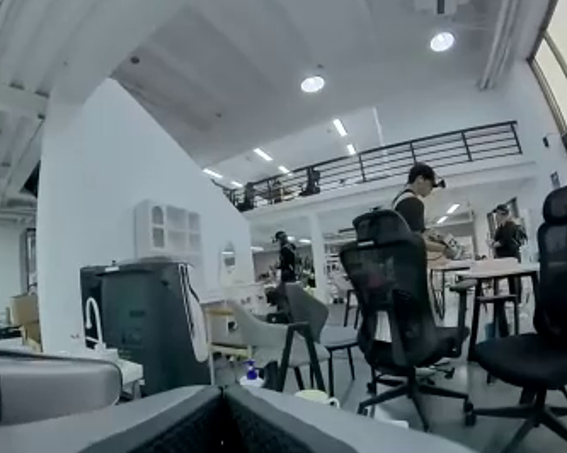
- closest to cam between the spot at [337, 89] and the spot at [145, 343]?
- the spot at [145, 343]
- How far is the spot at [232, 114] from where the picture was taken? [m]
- about 7.04 metres
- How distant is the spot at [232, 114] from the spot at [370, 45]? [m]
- about 3.89 metres
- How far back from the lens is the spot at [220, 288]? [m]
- about 3.82 metres
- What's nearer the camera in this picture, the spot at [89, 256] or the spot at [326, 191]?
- the spot at [89, 256]
